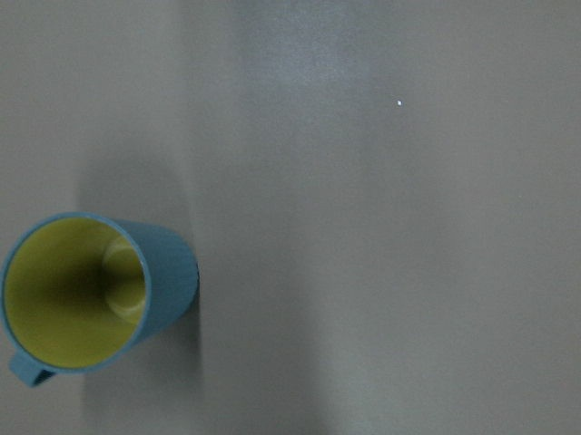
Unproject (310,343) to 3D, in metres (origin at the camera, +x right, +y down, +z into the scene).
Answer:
(0.014, 0.092, 0.303)

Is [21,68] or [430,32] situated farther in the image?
[21,68]

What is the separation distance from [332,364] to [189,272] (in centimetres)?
12.1

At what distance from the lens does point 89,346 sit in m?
0.255

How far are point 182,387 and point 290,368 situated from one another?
8.1 centimetres

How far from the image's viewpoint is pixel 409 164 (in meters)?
0.304

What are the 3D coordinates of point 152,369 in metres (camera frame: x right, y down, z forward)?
(-0.103, 0.114, 0.311)

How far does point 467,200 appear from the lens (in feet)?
0.981

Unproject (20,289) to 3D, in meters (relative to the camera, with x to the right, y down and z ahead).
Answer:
(-0.153, 0.041, 0.236)

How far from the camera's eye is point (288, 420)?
0.987 ft

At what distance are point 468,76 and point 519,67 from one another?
3.6 cm

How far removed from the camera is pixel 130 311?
12.27 inches

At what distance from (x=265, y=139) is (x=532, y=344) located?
238 millimetres

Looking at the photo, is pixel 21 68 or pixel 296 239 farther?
pixel 21 68

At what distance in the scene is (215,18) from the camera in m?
0.320

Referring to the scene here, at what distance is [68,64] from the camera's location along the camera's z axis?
12.89 inches

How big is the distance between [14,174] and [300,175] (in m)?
0.223

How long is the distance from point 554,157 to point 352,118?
0.474ft

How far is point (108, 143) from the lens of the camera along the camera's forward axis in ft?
1.055

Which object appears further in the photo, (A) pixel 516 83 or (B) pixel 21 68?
(B) pixel 21 68

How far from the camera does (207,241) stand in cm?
31.2
